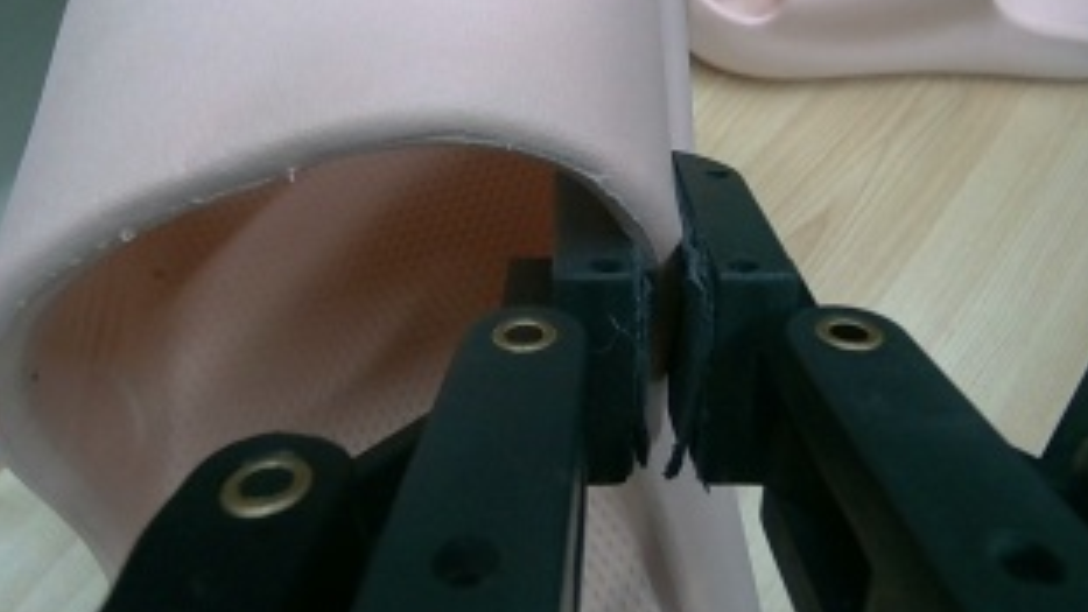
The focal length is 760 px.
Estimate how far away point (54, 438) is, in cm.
10.3
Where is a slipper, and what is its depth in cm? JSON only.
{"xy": [372, 36], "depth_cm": 9.0}
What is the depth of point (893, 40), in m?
0.336
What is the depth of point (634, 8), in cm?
11.4
